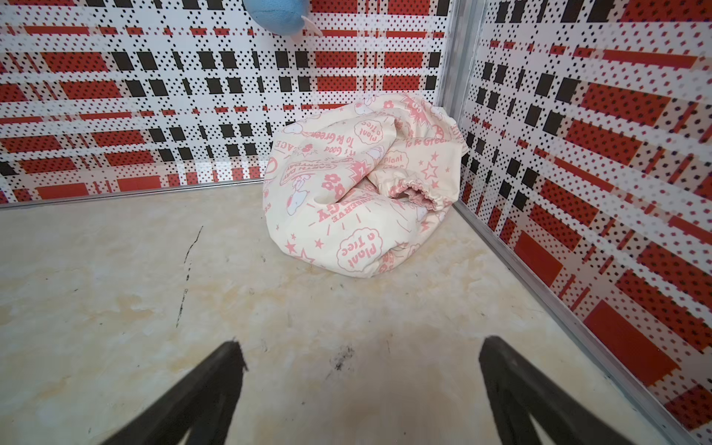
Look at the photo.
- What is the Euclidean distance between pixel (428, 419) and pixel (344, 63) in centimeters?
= 45
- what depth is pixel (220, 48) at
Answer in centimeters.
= 37
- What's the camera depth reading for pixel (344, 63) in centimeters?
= 42
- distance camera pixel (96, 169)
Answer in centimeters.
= 42
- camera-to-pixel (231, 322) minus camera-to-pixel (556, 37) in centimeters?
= -4
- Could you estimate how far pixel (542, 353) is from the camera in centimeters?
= 22
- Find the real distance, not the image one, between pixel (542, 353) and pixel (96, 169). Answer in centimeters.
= 67
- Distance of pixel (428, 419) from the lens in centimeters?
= 18
